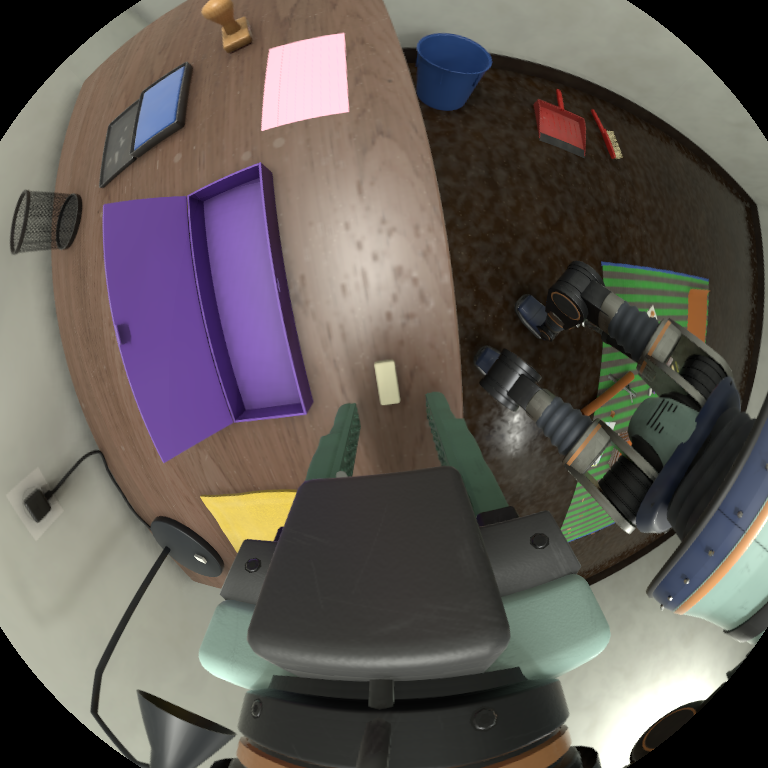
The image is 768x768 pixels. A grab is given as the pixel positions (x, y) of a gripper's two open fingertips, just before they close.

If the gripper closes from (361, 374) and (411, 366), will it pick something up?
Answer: Yes

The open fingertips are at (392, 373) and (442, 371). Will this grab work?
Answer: No

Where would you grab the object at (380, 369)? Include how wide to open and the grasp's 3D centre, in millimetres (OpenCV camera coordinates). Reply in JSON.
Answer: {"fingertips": [[363, 383], [411, 378]], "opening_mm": 39, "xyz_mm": [3, -2, 220]}

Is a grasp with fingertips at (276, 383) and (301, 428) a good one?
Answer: Yes

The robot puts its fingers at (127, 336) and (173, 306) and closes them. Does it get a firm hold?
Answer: Yes

